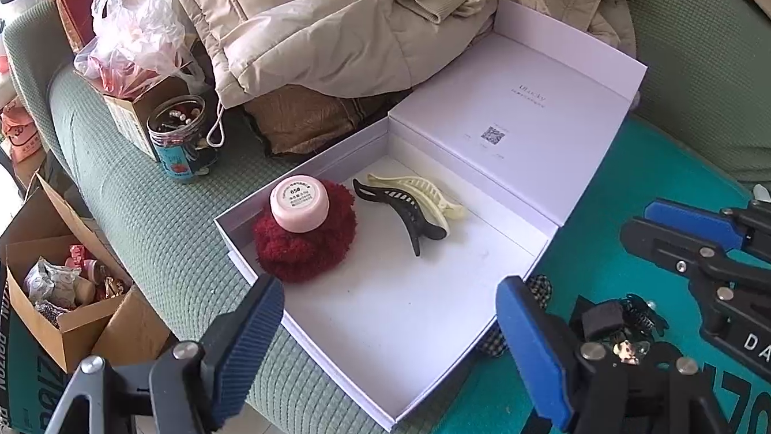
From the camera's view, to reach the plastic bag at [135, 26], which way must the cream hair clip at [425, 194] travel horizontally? left
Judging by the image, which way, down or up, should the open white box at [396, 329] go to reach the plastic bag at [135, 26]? up
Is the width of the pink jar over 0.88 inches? Yes.
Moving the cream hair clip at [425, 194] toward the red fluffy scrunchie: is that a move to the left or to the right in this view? left
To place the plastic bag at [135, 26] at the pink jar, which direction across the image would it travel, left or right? right
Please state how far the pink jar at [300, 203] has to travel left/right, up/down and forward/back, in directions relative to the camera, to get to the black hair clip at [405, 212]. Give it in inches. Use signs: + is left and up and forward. [-3.5, -0.5, 2.5]
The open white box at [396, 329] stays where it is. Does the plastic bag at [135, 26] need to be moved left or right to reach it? right
